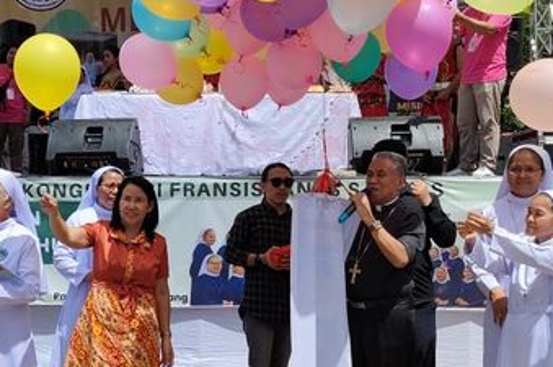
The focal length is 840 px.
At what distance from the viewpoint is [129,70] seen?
4493 mm

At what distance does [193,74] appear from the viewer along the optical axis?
15.4 ft

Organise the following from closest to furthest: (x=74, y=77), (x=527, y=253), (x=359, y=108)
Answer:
(x=527, y=253), (x=74, y=77), (x=359, y=108)

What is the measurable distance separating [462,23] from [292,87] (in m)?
0.93

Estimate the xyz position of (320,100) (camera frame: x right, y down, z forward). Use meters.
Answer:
(0.41, -0.80, 8.11)

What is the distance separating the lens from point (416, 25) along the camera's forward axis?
382 cm

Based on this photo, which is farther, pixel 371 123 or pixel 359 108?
pixel 359 108

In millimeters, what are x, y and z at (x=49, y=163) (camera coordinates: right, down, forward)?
(-1921, -167, 6958)

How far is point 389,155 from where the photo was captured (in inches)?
162

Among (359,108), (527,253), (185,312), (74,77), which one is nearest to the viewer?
(527,253)

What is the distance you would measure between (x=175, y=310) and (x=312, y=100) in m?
2.64

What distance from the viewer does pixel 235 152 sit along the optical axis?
8.04m

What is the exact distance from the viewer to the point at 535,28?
11.0m

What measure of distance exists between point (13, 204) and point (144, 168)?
150 inches

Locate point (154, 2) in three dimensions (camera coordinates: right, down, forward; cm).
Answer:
(-59, -87, 401)

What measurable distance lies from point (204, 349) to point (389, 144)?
2.46 metres

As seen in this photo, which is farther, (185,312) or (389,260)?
(185,312)

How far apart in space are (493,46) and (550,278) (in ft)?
9.13

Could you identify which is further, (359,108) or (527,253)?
(359,108)

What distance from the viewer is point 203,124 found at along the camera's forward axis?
8.09 metres

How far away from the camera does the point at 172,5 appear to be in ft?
13.1

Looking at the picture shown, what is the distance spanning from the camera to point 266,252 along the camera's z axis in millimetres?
4717

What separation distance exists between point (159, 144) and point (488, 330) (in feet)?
14.6
